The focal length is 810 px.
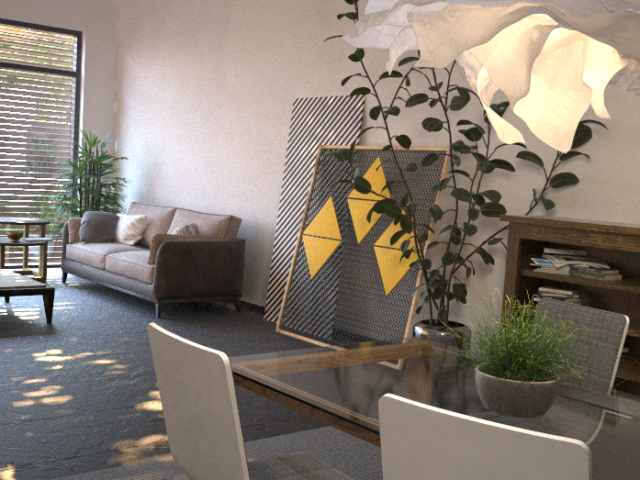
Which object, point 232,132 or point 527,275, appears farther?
point 232,132

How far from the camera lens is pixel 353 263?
636 centimetres

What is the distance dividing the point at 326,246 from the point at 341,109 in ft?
3.85

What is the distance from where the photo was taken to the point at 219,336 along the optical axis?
655 centimetres

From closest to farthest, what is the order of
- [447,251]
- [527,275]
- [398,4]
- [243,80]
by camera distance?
[398,4] → [527,275] → [447,251] → [243,80]

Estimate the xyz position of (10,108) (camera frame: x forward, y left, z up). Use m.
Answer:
(9.60, 3.65, 1.55)

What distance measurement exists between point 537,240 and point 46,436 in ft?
9.63

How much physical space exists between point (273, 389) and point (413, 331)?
3.22m

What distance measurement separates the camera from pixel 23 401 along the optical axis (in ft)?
14.7

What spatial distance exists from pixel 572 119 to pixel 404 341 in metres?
1.35

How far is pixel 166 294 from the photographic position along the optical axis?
7.16m

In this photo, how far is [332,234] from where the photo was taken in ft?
21.7

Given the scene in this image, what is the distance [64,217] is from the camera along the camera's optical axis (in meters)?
9.49

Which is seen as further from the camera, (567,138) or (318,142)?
(318,142)

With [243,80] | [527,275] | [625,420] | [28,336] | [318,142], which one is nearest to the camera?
[625,420]

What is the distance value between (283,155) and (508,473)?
6.19m

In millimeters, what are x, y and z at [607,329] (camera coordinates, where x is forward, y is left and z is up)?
(2919, -1032, -320)

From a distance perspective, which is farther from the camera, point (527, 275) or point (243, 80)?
point (243, 80)

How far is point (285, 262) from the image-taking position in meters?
7.24

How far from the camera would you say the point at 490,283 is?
5.64m

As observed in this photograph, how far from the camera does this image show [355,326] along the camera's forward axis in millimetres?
6178

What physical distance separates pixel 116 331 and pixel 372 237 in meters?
2.19

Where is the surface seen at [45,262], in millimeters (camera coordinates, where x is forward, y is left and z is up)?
(8863, 2996, -241)
